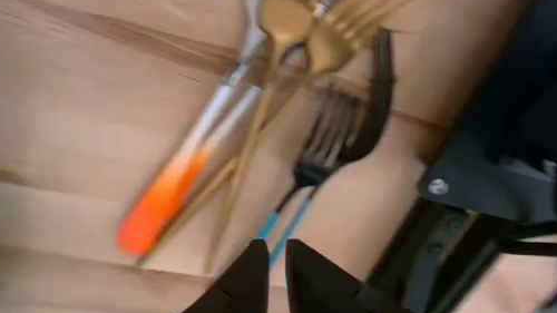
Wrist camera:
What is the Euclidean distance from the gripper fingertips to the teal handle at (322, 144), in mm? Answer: 107
